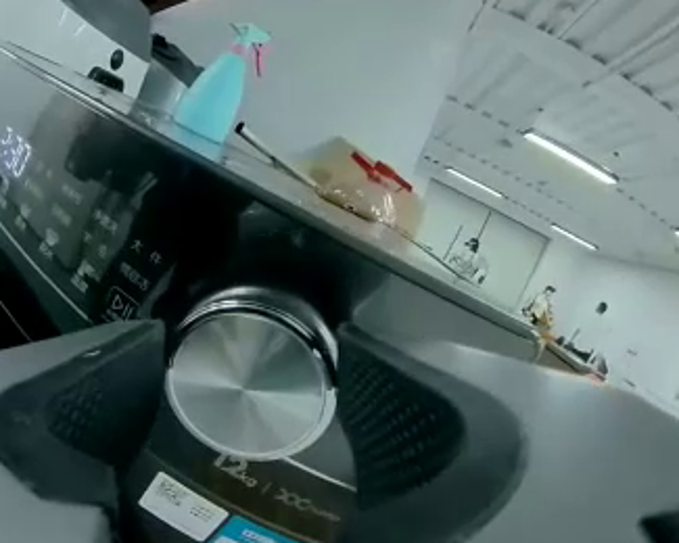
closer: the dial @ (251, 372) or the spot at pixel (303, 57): dial @ (251, 372)
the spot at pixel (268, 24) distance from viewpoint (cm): 132.3
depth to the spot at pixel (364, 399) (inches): 3.6
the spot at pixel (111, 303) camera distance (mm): 105
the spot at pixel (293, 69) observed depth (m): 1.423
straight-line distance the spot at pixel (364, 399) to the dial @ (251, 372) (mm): 34
